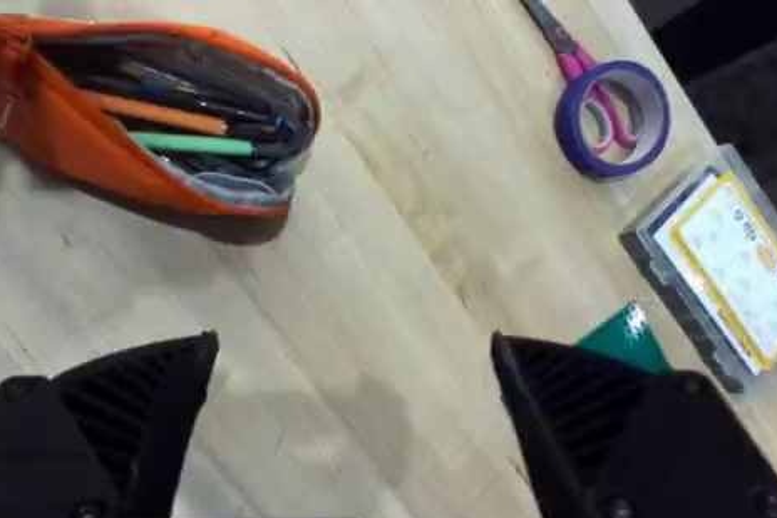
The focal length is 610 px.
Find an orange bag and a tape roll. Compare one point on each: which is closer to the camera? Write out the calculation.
Orange bag: at (19, 99), depth ≈ 34.9 cm
Tape roll: at (630, 81), depth ≈ 53.5 cm
Comparison: 34.9 < 53.5
Closer to the camera: orange bag
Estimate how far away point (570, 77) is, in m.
0.54
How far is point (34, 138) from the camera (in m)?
0.37
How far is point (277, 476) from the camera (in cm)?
44.8
